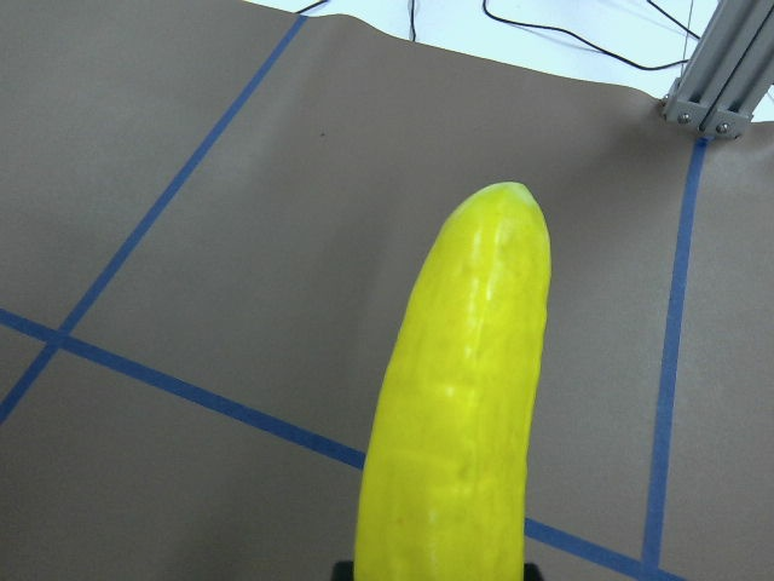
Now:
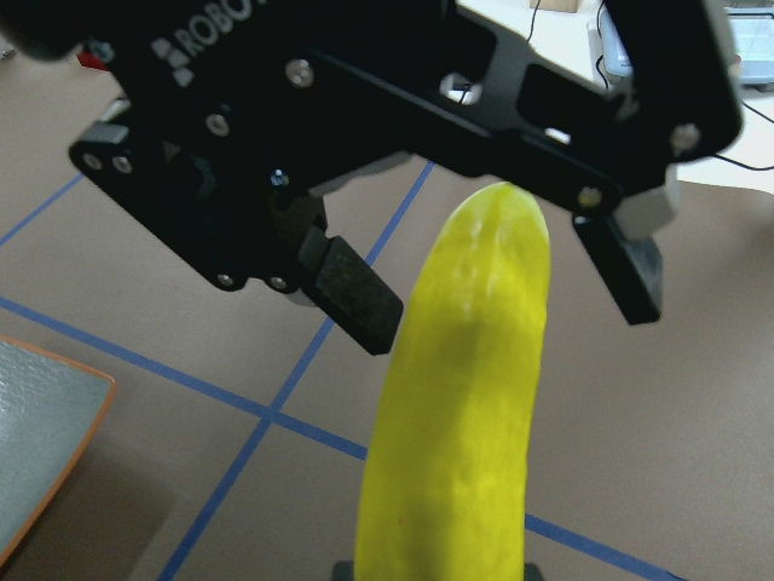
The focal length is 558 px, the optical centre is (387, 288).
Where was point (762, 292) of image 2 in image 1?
[618, 197]
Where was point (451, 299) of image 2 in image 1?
moved
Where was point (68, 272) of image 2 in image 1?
out of view
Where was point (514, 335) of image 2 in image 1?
moved
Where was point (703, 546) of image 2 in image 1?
hidden
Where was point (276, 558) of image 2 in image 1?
[49, 501]
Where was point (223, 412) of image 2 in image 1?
[1, 336]
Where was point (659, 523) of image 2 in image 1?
hidden
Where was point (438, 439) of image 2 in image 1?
moved
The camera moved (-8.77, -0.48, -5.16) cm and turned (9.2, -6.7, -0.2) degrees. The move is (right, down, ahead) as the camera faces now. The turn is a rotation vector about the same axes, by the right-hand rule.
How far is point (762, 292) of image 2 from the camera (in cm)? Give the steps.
In image 1: (618, 197)
Lens distortion: small
With the camera's turn undone = (618, 197) rotated by (-9.2, 6.7, 0.2) degrees = (695, 286)
Shift in x = 695 − 762 = -67 px
Pixels from centre = 695 − 387 = 308 px
Depth = (focal length × move right − pixels from centre × move ahead) ÷ shift = (558 × (-8.77) − 308 × (-5.16)) ÷ (-67) = (-4893.66 − (-1589.28)) ÷ (-67) = -3304.38 ÷ (-67) = 49.3 cm
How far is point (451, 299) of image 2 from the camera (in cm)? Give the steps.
In image 1: it moved, so can't triangulate
Estimated depth ≈ 15.1 cm
